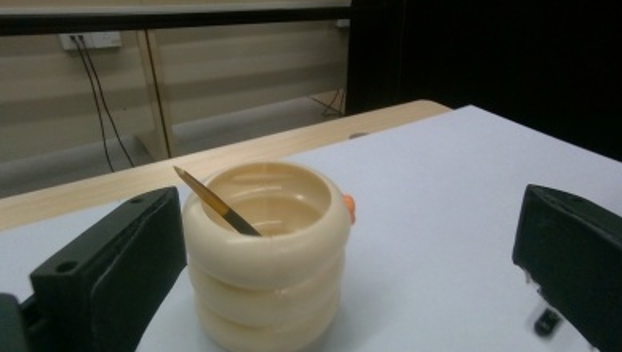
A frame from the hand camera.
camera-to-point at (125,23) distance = 853 millimetres
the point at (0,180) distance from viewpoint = 1251 millimetres
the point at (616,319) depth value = 61 millimetres
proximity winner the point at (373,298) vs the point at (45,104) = the point at (373,298)
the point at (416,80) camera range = 1480 millimetres
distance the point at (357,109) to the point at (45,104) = 1171 millimetres
